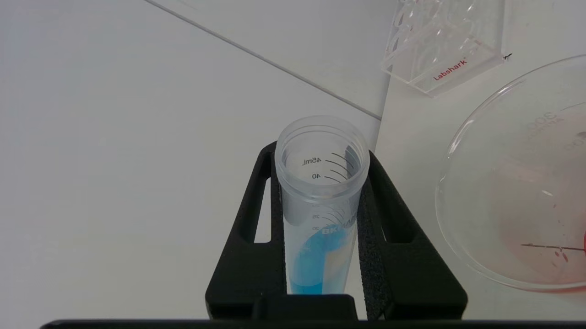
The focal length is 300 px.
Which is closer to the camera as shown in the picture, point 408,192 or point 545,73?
point 545,73

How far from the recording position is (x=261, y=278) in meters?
0.069

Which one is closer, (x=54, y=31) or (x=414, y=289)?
(x=414, y=289)

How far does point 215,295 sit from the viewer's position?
0.065 metres

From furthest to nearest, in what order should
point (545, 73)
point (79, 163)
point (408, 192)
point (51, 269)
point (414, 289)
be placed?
1. point (408, 192)
2. point (79, 163)
3. point (51, 269)
4. point (545, 73)
5. point (414, 289)

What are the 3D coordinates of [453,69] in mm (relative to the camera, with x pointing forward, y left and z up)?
(289, -161, 91)

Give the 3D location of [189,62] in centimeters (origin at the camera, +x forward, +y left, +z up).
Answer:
(33.5, 11.5, 11.4)

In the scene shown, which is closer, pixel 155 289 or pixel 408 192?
pixel 155 289

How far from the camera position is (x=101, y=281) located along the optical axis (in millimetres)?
265

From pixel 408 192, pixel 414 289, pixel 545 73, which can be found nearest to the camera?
pixel 414 289

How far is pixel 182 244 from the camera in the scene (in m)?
0.297

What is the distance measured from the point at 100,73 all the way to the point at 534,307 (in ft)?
1.324

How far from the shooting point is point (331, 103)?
0.403 meters

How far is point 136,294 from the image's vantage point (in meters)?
0.273

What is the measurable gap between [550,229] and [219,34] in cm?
35.8

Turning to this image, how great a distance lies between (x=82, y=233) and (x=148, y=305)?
90mm

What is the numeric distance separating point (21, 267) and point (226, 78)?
0.860ft

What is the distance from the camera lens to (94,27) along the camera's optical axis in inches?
11.86

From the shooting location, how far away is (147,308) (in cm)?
27.4

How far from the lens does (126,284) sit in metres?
0.272

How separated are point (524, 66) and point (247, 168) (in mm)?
278

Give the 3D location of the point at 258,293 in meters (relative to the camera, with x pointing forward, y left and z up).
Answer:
(0.065, 0.007, -0.029)

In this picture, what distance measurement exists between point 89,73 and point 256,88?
0.573 feet
